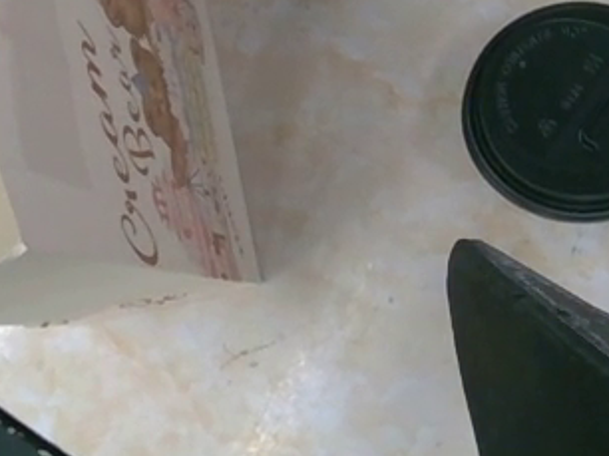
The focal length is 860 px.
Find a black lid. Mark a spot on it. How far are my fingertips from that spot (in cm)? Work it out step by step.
Where the fingertips would meet: pixel (206, 254), depth ≈ 14.9 cm
Black lid: pixel (584, 110), depth ≈ 33.6 cm
Forward = object depth − fingertip depth = 33.6 − 14.9 = 18.7 cm
Right of the fingertips ≈ 14.3 cm
Down from the fingertips ≈ -3.0 cm
Total distance = √(forward² + right² + down²) = √(18.7² + 14.3² + (-3.0)²) = 23.7 cm
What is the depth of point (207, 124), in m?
0.433
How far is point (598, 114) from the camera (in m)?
0.334
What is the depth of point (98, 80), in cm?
29.2
